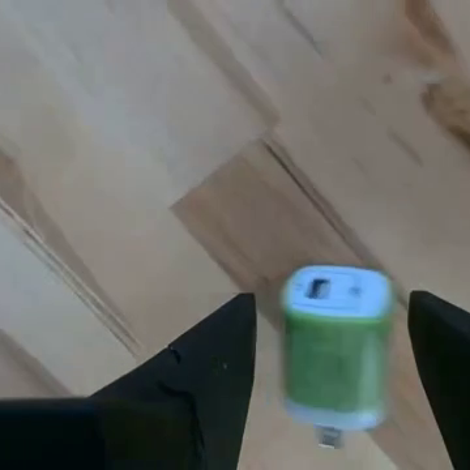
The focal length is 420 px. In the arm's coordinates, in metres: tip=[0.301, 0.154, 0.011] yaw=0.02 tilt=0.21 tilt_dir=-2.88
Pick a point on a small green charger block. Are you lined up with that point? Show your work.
Small green charger block: at (337, 298)
Where the gripper would land: (341, 305)
Offset right in the image: about -0.001 m
Offset up in the image: about 0.004 m
Image right, in the arm's axes = (cos(yaw), sin(yaw)) = (cos(0.02), sin(0.02)) = (1.000, 0.020)
Image up, in the arm's axes = (-sin(yaw), cos(yaw)) = (-0.020, 1.000)
Move = offset right * image right + offset up * image up = -0.001 * (1.000, 0.020) + 0.004 * (-0.020, 1.000) = (-0.001, 0.004) m
New position = tip + move = (0.301, 0.154) + (-0.001, 0.004) = (0.300, 0.158) m
Length of the move = sqrt((-0.001)^2 + 0.004^2) = 0.004 m
Lined up (within 0.02 m)? 0.004 < 0.02, so yes
